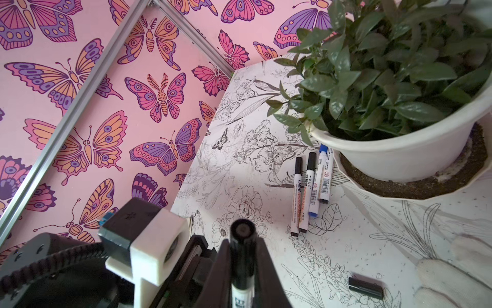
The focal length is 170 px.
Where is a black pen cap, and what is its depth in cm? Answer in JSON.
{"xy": [243, 230], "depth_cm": 8.3}
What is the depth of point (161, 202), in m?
0.723
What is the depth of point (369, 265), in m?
0.225
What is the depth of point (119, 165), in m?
0.615
